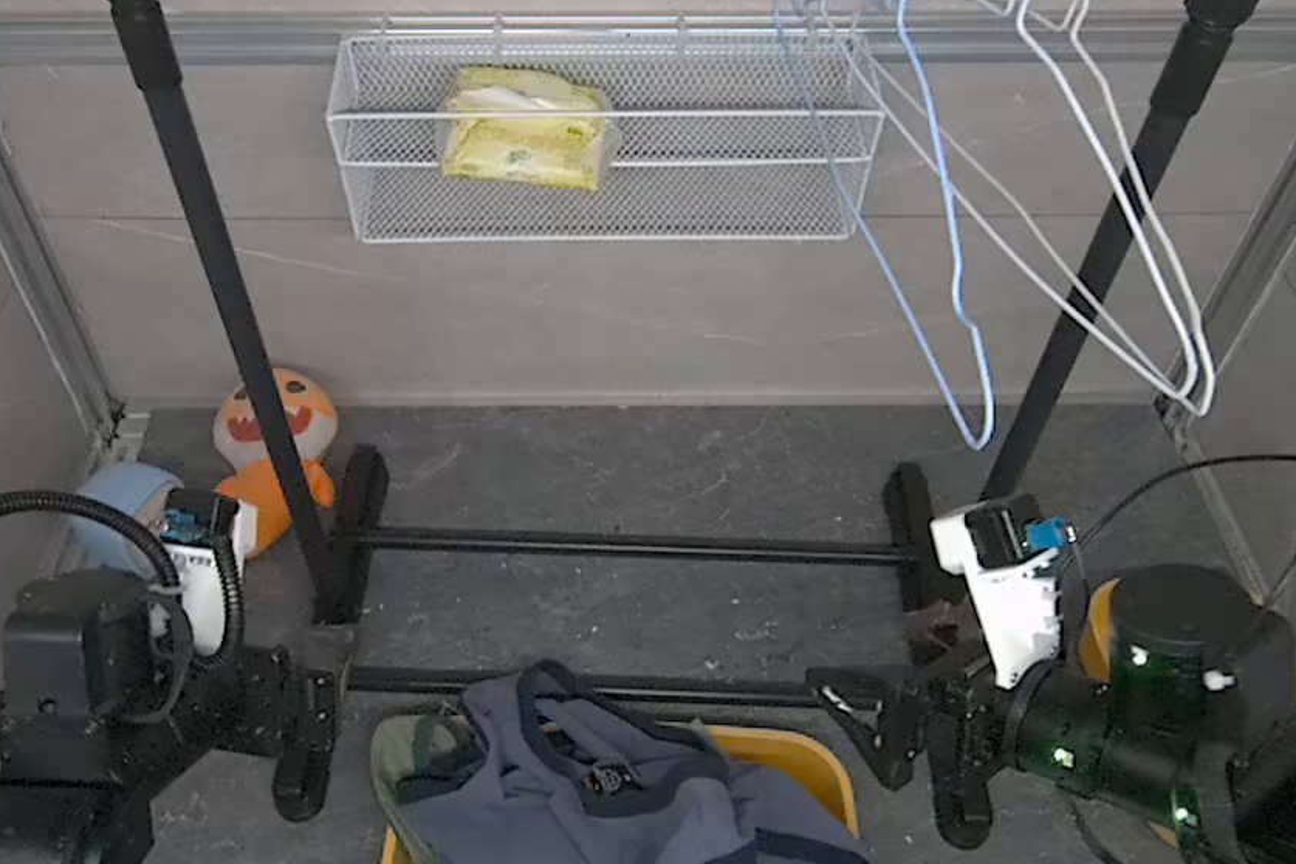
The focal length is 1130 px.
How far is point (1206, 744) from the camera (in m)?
0.49
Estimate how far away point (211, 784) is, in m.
0.96
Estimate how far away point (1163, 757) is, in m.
0.52
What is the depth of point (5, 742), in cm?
50.2
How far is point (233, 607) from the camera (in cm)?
56.3
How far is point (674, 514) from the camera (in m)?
1.14
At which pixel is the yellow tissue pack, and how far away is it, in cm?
(505, 123), 87.9 cm
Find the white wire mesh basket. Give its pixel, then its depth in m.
(473, 138), 0.883 m
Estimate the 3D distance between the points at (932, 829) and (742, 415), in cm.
48.8
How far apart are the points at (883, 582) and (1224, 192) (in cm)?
49.0
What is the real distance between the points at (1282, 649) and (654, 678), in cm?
60.9
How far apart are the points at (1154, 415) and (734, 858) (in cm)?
85.0
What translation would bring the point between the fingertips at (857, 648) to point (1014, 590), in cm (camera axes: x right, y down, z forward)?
5.5, -4.2, -9.9
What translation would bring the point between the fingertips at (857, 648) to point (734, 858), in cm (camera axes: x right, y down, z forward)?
-6.8, 13.5, 3.4
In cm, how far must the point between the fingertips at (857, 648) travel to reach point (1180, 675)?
20.9
